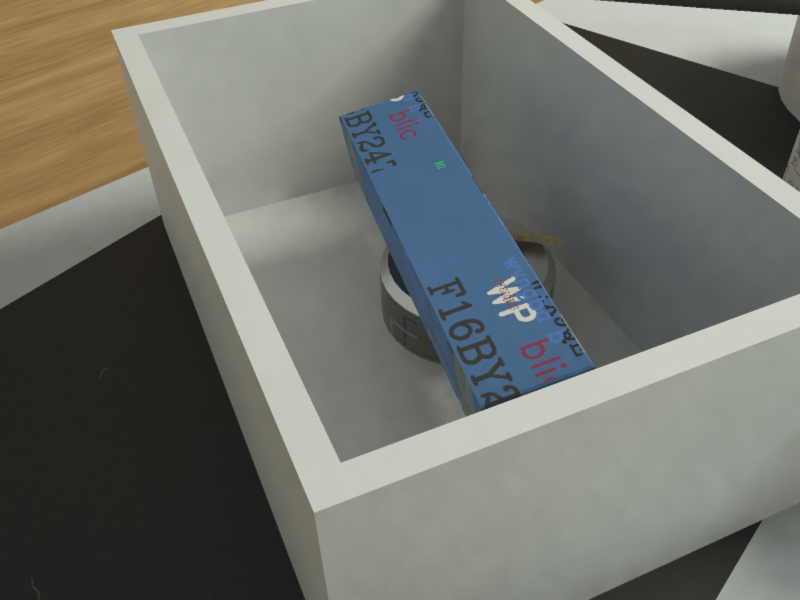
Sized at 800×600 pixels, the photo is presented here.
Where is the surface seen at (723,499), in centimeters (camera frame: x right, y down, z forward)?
(11.8, 7.3, 30.0)

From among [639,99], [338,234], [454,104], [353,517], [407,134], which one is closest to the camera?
[353,517]

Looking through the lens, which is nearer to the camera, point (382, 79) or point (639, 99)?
point (639, 99)

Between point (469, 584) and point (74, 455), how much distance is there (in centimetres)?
19.6

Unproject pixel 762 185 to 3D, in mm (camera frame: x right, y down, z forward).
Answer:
(130, -41, 294)

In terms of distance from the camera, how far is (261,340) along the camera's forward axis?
24.2 cm

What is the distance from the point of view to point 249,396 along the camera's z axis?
0.275 m

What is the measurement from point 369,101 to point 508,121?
0.082m

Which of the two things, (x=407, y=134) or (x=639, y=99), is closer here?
(x=639, y=99)

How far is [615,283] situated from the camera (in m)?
0.400

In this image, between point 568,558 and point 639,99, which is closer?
point 568,558

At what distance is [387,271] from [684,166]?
14.1 centimetres

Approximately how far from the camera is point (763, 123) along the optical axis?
0.552m

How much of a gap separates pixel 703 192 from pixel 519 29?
0.145 m

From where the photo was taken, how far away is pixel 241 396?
309mm

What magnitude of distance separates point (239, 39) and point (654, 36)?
1.231 feet

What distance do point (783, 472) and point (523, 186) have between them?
212mm

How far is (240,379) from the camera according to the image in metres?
0.290

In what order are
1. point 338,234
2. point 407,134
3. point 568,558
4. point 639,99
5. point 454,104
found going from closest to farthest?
1. point 568,558
2. point 639,99
3. point 407,134
4. point 338,234
5. point 454,104

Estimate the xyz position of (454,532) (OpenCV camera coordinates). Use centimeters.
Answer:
(1.5, 6.6, 23.3)

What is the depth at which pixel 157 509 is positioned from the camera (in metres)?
0.340

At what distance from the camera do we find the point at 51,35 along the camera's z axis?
0.762 meters

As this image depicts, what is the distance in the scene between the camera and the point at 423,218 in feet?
1.129
